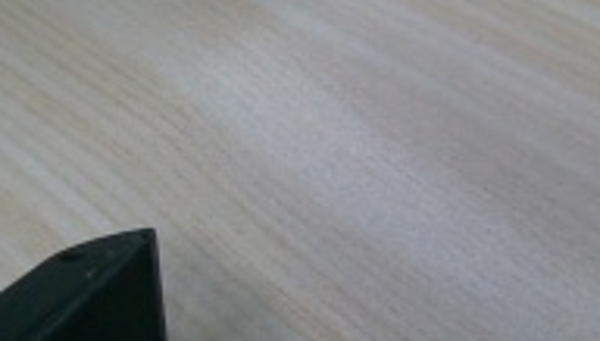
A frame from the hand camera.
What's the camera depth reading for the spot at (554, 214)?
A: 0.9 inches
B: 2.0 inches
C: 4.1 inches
C
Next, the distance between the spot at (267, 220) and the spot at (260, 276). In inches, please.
0.4 inches.
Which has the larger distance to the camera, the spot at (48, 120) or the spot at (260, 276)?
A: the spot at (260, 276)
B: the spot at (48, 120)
B
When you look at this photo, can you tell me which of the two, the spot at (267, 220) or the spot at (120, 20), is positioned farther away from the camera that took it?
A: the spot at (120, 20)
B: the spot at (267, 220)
A
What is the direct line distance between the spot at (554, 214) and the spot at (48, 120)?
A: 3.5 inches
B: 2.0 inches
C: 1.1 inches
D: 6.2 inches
A
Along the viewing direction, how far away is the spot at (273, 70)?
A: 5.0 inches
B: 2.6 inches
A
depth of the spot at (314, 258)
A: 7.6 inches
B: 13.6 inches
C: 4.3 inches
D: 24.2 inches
C
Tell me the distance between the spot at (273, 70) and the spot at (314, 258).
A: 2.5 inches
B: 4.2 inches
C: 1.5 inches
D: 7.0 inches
C
